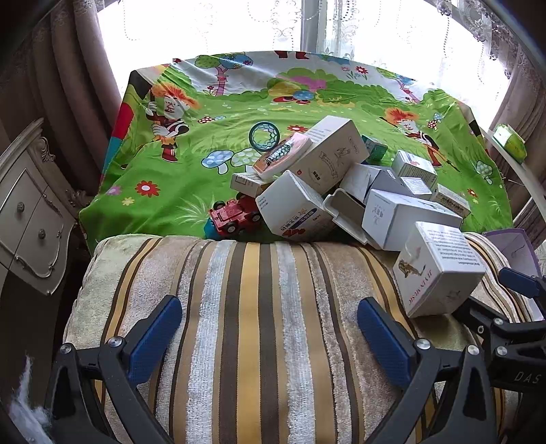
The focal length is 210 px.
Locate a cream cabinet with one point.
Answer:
[31, 219]

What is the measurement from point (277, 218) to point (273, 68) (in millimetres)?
564

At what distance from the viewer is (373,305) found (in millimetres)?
87

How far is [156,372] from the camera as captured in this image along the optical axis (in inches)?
2.91

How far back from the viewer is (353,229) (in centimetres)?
17.0

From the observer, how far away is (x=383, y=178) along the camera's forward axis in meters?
0.155

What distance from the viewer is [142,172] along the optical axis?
249 mm

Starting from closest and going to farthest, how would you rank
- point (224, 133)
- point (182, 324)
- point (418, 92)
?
point (182, 324) < point (224, 133) < point (418, 92)

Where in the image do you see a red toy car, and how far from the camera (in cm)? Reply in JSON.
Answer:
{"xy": [235, 217], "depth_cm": 20.2}

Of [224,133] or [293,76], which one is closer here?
[224,133]

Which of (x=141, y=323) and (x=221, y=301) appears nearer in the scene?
(x=141, y=323)

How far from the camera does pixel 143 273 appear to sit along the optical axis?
0.402ft

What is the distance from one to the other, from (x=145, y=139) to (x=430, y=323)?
457 millimetres

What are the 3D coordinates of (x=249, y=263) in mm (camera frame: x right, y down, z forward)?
(-12, 17, 130)

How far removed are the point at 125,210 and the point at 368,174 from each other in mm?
266

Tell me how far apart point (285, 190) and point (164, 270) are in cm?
10.8

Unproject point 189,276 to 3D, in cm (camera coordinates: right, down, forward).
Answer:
(-4.8, 2.4, 12.0)

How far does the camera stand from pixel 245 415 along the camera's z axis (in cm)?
6.3

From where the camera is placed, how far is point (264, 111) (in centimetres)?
41.9
